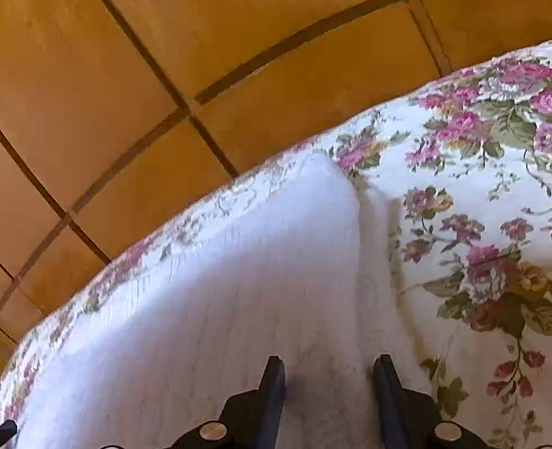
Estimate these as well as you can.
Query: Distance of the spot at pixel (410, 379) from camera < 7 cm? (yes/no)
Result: no
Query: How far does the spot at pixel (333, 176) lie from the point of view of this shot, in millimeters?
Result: 256 mm
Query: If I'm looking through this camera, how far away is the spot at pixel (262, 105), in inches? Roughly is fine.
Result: 21 in
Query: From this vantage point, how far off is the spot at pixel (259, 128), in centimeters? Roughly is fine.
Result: 55 cm
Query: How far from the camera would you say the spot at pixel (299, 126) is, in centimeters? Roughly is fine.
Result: 54 cm
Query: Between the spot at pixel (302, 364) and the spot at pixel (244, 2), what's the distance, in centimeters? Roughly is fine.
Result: 50 cm
